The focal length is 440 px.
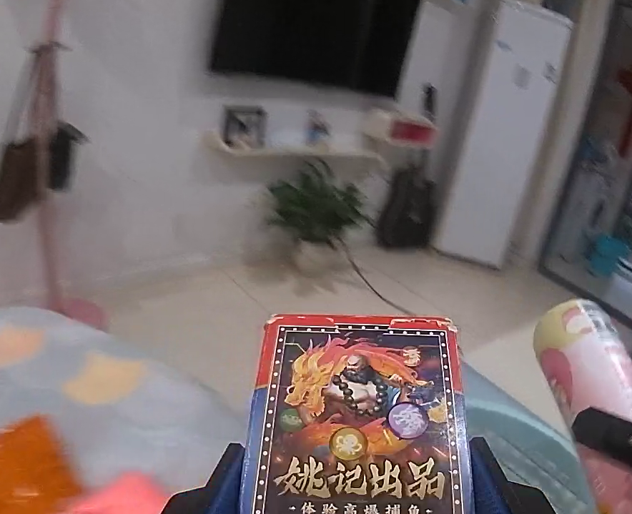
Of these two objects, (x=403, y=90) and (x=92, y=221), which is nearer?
(x=92, y=221)

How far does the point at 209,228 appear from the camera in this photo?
1987mm

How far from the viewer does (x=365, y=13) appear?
191.5cm

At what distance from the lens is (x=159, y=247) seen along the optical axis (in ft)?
6.114

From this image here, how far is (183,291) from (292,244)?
25.48 inches

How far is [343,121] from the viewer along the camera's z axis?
220.4cm

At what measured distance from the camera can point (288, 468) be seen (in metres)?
0.104

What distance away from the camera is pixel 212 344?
1532 mm

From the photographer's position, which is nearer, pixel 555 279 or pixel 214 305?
pixel 214 305

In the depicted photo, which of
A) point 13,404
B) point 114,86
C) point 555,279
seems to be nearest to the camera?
point 13,404

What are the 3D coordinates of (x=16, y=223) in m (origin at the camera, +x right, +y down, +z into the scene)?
(-1.149, -0.188, 1.410)

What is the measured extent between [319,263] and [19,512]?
196.4 cm

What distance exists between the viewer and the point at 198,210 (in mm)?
1915

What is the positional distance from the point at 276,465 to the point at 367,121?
91.47 inches

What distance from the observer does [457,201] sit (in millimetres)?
2583

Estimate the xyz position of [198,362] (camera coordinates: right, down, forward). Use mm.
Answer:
(-404, 346, 1427)

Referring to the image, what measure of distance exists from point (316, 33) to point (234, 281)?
119.5 cm

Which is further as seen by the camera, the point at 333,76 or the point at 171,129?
the point at 333,76

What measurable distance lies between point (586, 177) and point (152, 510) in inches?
150.29

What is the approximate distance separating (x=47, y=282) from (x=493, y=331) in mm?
1944

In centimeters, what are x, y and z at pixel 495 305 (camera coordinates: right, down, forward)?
(97.0, 24.3, 224.2)

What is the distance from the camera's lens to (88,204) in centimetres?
159.8

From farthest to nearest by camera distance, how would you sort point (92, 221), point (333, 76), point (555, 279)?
1. point (555, 279)
2. point (333, 76)
3. point (92, 221)
